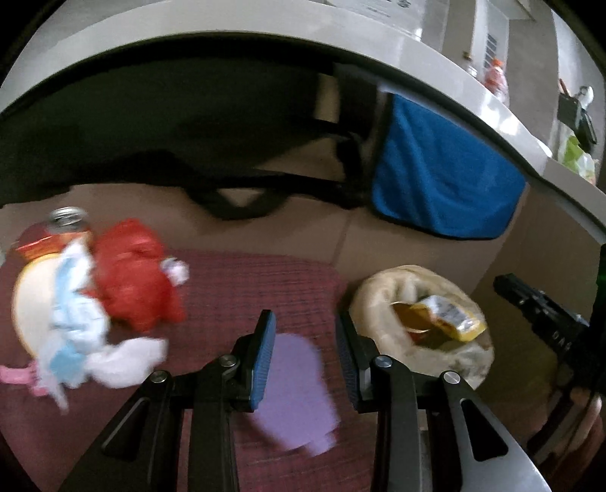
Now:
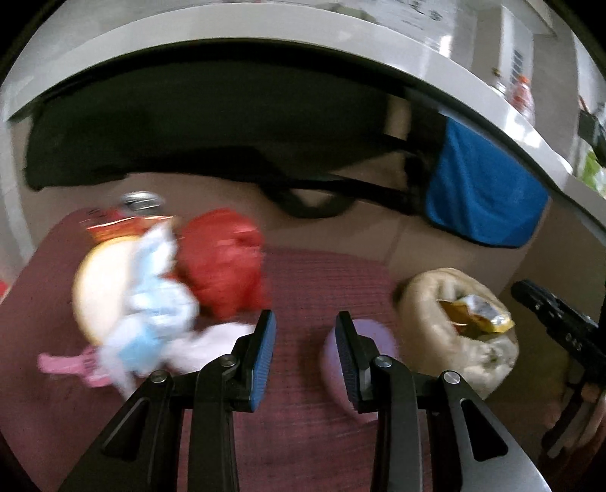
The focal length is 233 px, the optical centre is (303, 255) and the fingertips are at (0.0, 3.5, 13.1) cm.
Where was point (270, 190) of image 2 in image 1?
[196, 192]
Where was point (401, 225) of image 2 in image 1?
[346, 220]
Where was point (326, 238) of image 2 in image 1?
[261, 240]
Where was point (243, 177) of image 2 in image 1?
[167, 181]
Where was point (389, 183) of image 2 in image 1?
[323, 173]
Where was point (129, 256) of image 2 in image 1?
[51, 273]
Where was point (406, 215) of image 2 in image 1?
[348, 209]
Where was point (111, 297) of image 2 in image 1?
[40, 313]
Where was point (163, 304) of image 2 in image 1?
[76, 319]
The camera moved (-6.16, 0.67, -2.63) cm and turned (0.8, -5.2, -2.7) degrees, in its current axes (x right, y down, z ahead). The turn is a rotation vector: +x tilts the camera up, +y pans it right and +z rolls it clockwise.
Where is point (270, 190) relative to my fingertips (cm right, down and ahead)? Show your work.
Match in image 1: (196, 192)
Lens distortion: too large to triangulate
Depth by eye ≈ 29.0 cm
Right of the camera ≈ -4.2 cm
Down from the camera ≈ -8.3 cm
From the fingertips = (right, down, depth) - fingertips = (-4.2, -8.3, 29.0) - (0.0, 3.5, 13.1) = (-4.2, -11.8, 15.9) cm
Would the fingertips close on that exact spot? no
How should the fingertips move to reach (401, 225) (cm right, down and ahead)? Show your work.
Match in image 1: (346, 220)
Lens distortion: too large to triangulate
Depth by eye ≈ 33.3 cm
Right of the camera ≈ 15.1 cm
Down from the camera ≈ -4.6 cm
From the fingertips = (right, down, depth) - fingertips = (15.1, -4.6, 33.3) - (0.0, 3.5, 13.1) = (15.1, -8.1, 20.2) cm
Would the fingertips close on that exact spot? no
